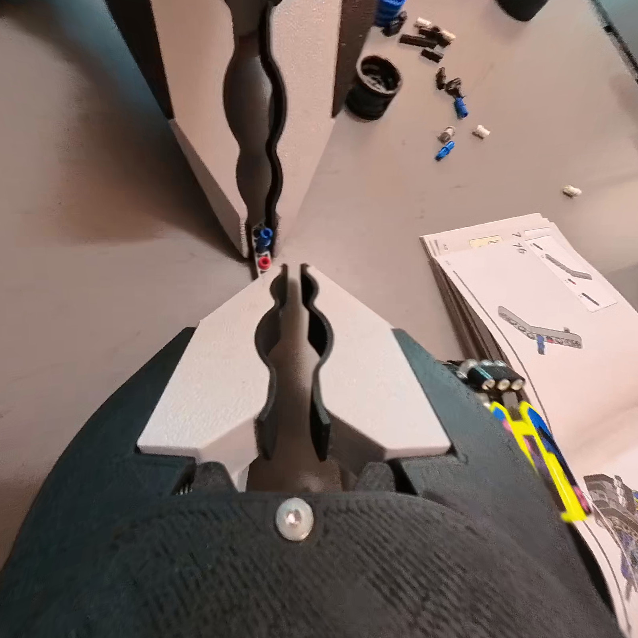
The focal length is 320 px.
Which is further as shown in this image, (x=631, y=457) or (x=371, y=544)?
(x=631, y=457)

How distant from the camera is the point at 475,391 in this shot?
0.444ft

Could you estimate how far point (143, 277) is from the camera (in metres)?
0.137

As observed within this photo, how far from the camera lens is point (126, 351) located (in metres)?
0.129

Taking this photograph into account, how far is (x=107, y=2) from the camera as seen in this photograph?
0.281ft

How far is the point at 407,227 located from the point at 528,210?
10.2 cm

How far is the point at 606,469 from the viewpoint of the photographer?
0.601 feet

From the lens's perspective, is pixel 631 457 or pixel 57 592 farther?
pixel 631 457

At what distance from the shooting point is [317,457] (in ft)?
0.448

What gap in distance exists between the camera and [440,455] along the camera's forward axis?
6.8 centimetres

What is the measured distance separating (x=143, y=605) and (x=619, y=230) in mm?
347

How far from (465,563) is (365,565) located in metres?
0.014

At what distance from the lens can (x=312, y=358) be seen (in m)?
0.156

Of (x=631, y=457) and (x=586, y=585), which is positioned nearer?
(x=586, y=585)

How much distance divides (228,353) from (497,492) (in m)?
0.064

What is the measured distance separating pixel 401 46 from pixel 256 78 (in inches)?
4.87

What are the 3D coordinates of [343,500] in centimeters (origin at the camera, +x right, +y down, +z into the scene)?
(0.3, 2.9, 5.5)

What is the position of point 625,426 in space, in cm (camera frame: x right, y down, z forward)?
(17.0, 5.9, 20.2)

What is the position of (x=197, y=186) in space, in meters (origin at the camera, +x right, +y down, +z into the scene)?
(-0.063, -0.068, 0.154)

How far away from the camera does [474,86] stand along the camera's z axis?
245 millimetres
